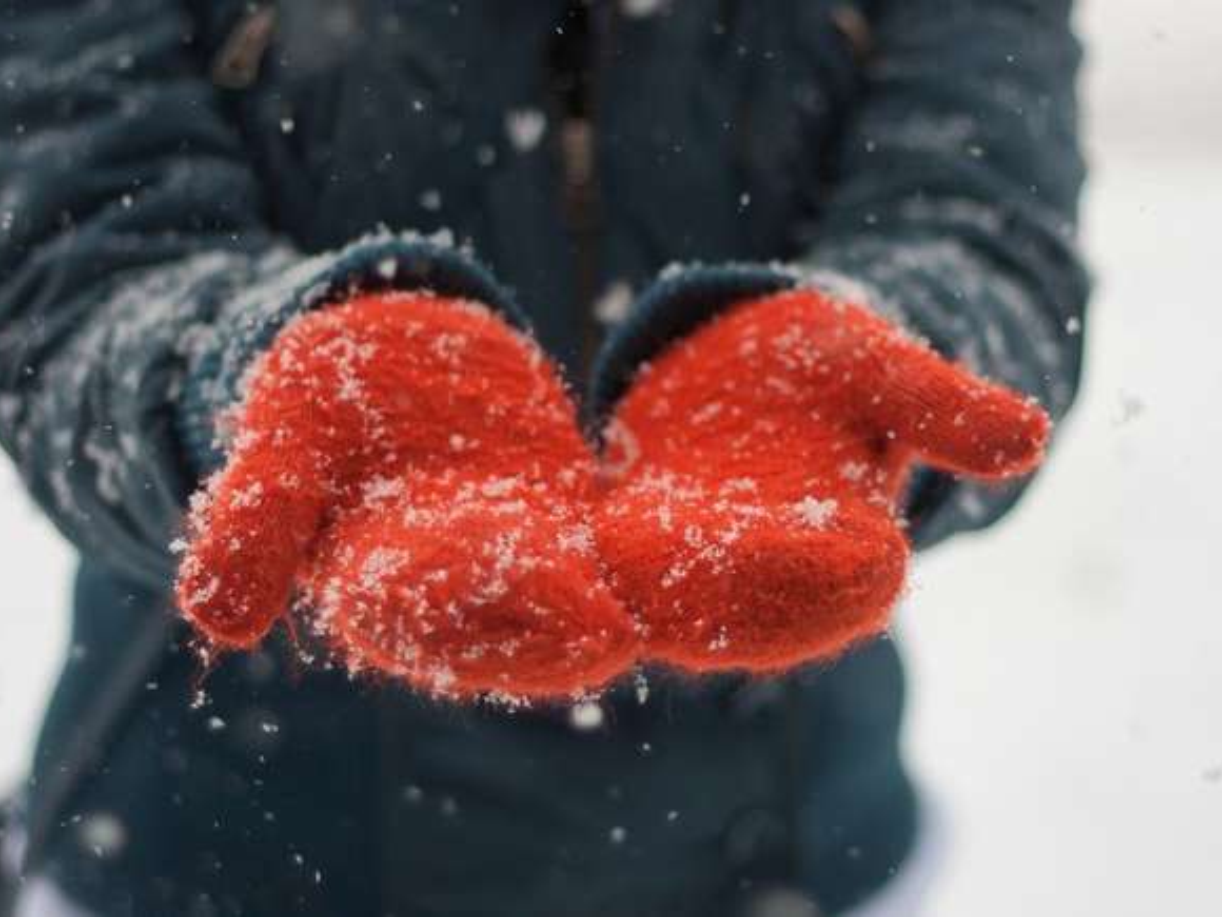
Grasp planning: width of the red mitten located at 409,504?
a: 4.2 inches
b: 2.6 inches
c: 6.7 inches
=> a: 4.2 inches
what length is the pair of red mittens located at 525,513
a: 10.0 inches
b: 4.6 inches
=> a: 10.0 inches
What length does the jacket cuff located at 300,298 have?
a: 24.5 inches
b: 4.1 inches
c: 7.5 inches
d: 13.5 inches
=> b: 4.1 inches
